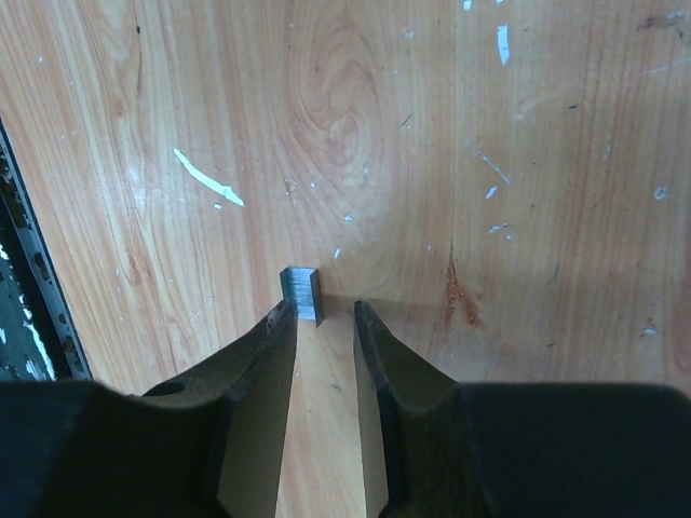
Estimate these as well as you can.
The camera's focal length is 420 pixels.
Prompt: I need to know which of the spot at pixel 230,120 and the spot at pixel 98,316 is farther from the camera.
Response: the spot at pixel 98,316

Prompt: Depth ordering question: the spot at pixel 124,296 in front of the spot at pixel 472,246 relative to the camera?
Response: no

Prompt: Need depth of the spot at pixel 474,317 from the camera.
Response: 5.3 inches

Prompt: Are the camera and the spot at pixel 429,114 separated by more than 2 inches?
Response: yes

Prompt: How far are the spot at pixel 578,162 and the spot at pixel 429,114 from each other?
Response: 1.6 inches

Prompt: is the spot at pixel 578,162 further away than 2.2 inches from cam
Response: yes

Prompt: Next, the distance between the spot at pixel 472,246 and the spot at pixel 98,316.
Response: 7.5 inches

